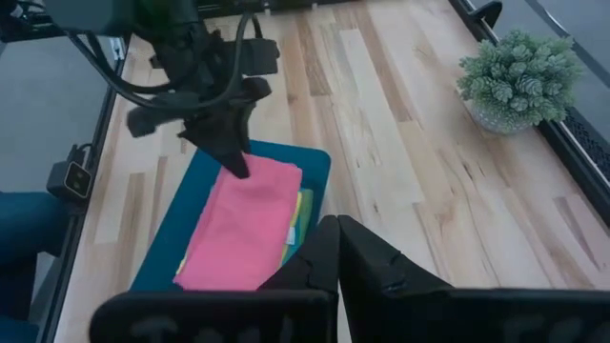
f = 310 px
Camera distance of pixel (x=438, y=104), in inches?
21.3 in
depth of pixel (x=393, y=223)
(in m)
0.428 m
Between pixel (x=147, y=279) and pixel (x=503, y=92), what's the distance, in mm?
496 mm
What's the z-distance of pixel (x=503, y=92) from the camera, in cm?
40.5 cm
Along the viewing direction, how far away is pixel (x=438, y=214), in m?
0.433 m
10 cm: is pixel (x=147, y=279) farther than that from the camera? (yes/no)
yes
